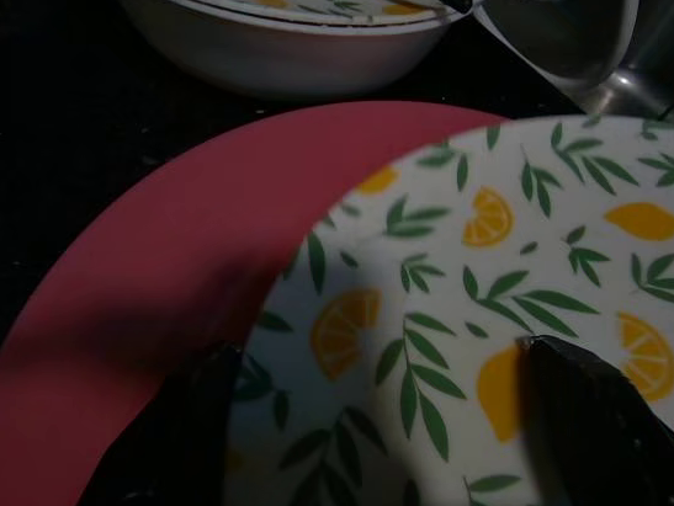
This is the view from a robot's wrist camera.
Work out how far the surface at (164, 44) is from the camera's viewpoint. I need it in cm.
16.3 cm or so.

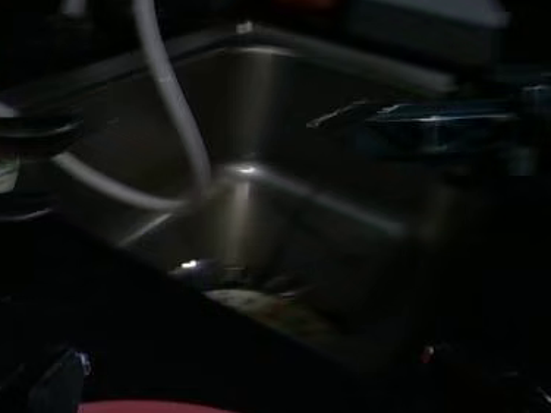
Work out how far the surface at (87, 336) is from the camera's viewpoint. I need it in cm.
23.9 cm or so.

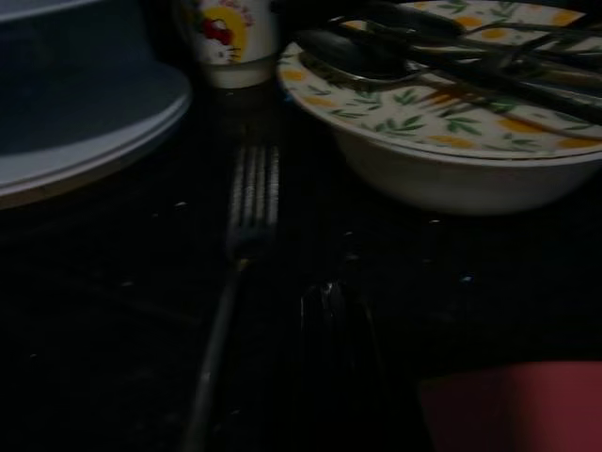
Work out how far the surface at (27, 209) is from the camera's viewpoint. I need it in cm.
21.3 cm or so.

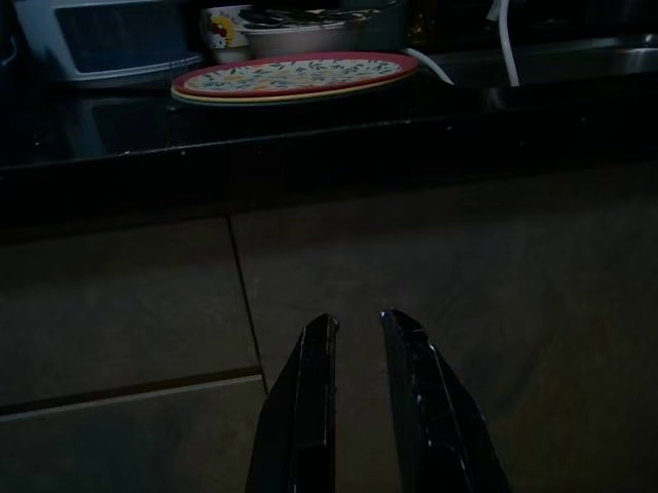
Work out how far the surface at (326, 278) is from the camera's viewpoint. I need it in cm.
35.8 cm or so.

